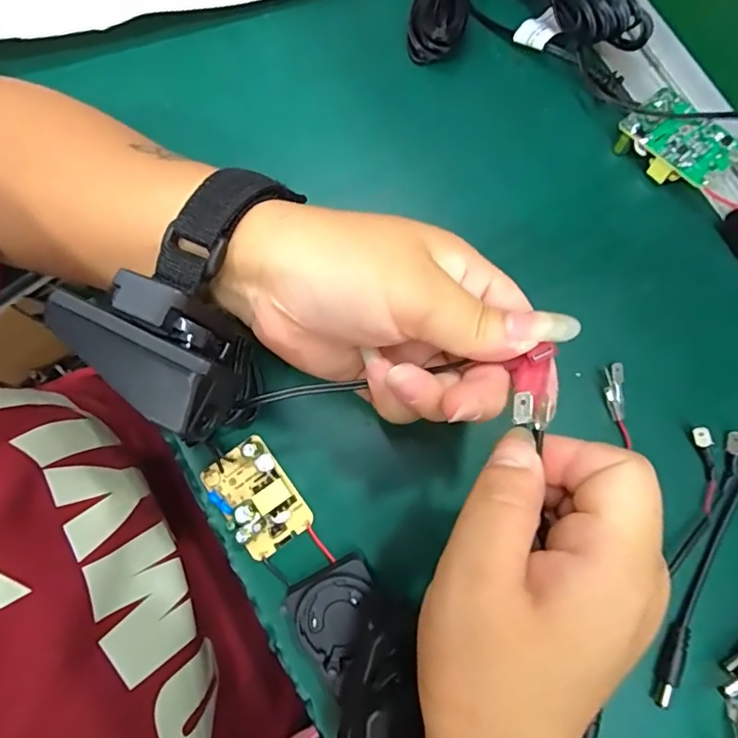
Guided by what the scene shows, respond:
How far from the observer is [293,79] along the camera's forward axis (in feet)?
1.040

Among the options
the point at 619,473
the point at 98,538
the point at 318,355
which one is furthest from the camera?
the point at 98,538

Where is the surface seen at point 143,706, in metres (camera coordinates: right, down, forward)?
(-0.090, 0.135, 0.216)

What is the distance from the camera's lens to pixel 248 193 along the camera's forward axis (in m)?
0.184

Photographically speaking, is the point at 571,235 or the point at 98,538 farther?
the point at 571,235

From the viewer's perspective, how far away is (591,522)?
15.0 centimetres

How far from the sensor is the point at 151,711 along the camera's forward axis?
0.216 m

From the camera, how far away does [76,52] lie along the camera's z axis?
0.295 meters

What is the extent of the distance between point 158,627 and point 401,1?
339mm

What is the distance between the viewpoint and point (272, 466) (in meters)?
0.257

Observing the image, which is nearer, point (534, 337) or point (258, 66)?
point (534, 337)

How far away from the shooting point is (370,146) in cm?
32.1

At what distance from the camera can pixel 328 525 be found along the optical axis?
0.855 ft

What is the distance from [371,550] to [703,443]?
16.2cm

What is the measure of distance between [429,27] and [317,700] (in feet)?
1.089

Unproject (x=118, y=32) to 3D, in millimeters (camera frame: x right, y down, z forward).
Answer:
(-137, -185, 291)

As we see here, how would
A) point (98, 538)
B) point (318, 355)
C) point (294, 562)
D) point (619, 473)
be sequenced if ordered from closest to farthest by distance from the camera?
point (619, 473) → point (318, 355) → point (98, 538) → point (294, 562)

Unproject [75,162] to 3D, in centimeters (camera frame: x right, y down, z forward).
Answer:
(-11.7, -8.2, 21.1)

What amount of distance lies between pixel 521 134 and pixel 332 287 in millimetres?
180

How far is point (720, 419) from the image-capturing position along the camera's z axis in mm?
257

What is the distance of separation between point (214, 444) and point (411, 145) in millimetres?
201

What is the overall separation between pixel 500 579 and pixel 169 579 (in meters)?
0.179
